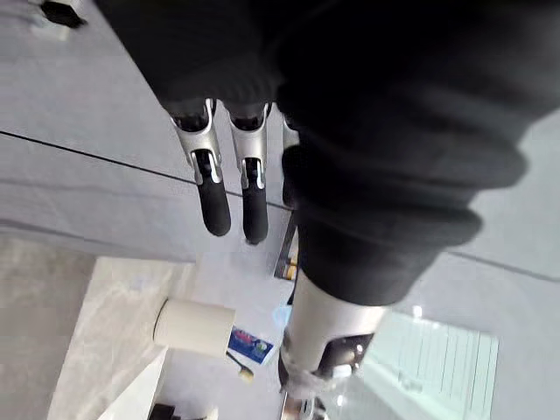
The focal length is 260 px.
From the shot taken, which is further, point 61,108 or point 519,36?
point 61,108

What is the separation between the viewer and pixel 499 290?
752mm

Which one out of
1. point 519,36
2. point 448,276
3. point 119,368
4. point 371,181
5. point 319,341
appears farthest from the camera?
point 448,276

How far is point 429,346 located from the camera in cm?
70.7

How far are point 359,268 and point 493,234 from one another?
2.842 ft

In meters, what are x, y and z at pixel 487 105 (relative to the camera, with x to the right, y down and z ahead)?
(0.036, -0.020, 0.046)

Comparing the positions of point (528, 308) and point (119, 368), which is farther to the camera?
point (528, 308)

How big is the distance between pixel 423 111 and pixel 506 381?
1007 mm

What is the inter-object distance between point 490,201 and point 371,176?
90.4 cm

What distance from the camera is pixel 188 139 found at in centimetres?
11.0

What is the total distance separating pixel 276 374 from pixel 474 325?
55.7 cm

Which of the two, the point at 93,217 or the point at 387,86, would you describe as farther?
the point at 93,217

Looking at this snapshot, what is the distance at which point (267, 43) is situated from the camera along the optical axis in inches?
2.10

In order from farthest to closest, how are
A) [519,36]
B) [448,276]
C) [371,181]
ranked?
1. [448,276]
2. [371,181]
3. [519,36]

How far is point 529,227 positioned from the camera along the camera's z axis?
2.555ft

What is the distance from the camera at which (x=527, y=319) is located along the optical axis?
2.485 feet

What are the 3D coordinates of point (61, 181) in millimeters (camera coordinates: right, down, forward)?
(-520, -91, 612)

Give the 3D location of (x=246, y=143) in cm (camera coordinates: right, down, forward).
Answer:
(-1.9, -3.8, 12.8)

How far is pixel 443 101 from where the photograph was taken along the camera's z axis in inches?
1.95

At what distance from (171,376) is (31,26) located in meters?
0.910

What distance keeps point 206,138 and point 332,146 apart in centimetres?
6.6

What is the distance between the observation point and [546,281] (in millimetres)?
782

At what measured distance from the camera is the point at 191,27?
5.3 cm
